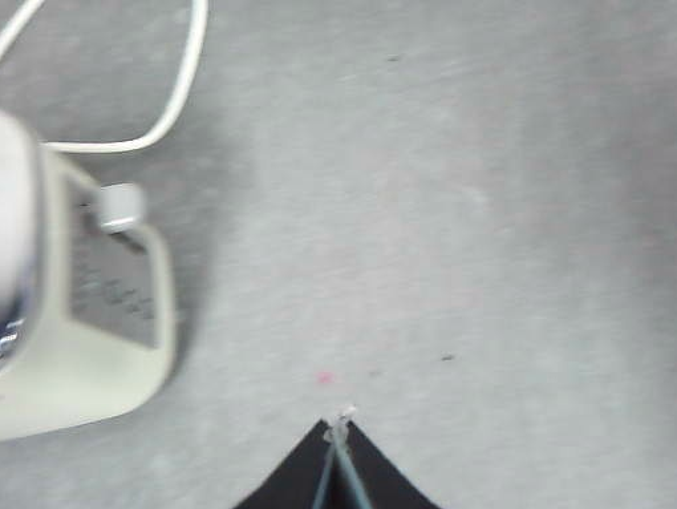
required lateral move for the toaster at <44, 326>:
left
the toaster at <44, 326> forward offset from the jaw tips along the gripper's pointing direction:
15 centimeters
